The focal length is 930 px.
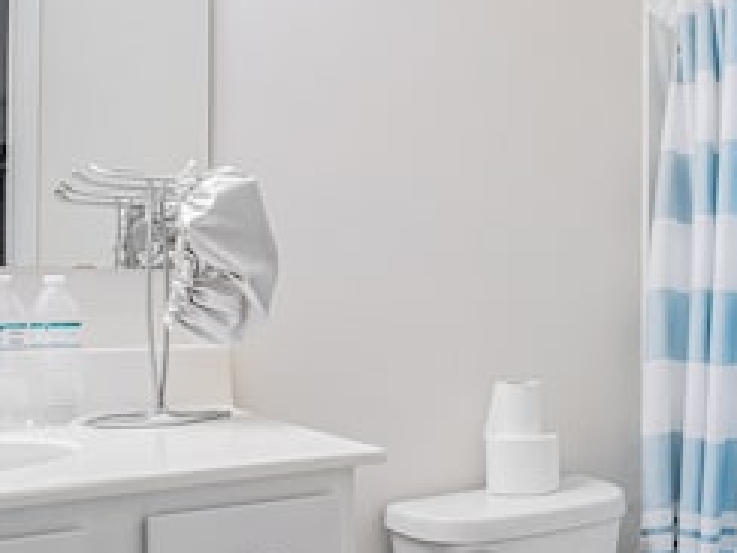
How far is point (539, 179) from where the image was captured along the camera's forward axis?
6.30ft

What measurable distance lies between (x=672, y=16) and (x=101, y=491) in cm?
150

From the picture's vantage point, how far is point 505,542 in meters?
1.52

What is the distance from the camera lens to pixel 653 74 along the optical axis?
6.64 feet

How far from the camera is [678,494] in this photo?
1.82 meters

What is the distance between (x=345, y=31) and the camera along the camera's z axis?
1756 mm

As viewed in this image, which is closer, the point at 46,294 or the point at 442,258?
the point at 46,294

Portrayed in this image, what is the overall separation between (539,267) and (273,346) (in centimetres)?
58

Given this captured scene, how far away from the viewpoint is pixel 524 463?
1646 mm

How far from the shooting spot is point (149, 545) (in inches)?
41.9

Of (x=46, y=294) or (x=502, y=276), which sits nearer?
(x=46, y=294)

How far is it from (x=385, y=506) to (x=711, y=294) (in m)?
0.75

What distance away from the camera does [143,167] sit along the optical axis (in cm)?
161

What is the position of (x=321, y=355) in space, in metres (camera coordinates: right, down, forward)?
(-0.07, 0.14, 1.70)

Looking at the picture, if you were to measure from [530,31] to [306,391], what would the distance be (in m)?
0.87

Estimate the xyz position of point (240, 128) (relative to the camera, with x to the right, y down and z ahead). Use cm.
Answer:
(-20, -24, 166)

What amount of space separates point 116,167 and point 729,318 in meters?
1.10

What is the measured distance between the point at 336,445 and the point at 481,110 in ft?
2.91

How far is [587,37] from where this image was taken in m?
2.00

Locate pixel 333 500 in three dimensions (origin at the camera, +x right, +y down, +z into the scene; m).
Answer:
(-0.04, 0.27, 1.16)
